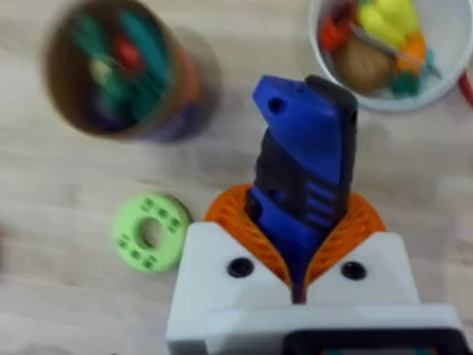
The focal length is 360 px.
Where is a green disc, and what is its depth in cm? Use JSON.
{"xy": [151, 207], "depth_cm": 41.6}
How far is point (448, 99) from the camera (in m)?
0.404
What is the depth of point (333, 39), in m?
0.351
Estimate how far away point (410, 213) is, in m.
0.404
